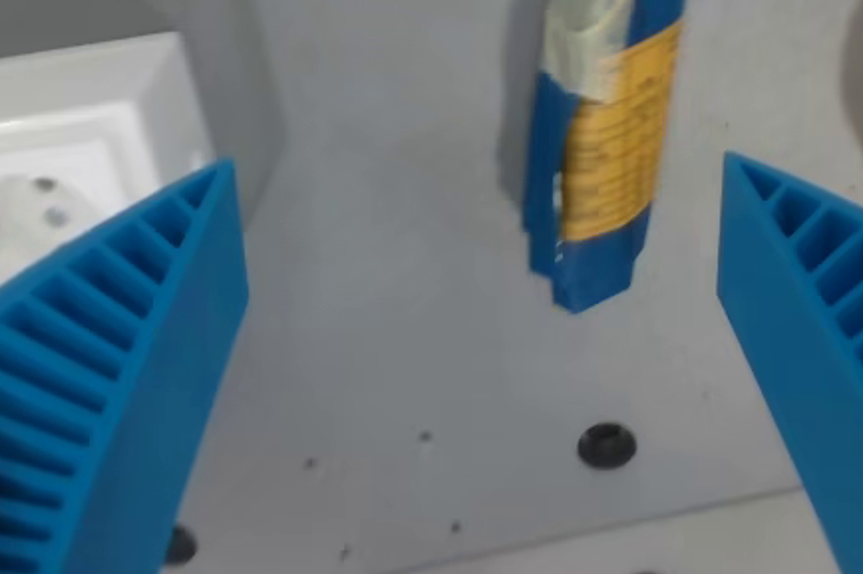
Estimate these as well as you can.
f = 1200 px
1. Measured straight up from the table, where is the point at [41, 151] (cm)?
5
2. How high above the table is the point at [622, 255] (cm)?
3
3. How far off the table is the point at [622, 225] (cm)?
3
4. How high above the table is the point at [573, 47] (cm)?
3
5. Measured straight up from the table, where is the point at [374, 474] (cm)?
0
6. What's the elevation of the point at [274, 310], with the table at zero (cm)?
0
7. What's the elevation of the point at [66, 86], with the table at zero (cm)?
3
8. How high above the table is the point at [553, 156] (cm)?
4
